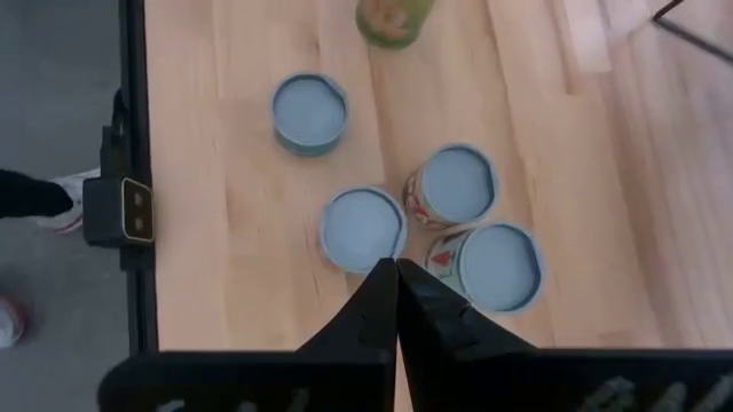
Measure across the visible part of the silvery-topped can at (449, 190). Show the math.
Physical size: about 6.1 cm
Edge pixels: (440, 149), (457, 224)
Apparent size = sqrt((457 - 440)^2 + (224 - 149)^2) = 77 px
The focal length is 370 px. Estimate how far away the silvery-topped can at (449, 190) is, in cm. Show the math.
Distance from the camera = focal length * physical size / apparent size = 370 * 6.1 / 77 = 29.3 cm
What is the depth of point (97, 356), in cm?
97.1
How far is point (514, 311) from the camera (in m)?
0.25
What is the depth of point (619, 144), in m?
0.39
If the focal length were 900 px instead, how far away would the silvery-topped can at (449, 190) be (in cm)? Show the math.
Distance from the camera = focal length * physical size / apparent size = 900 * 6.1 / 77 = 71.3 cm
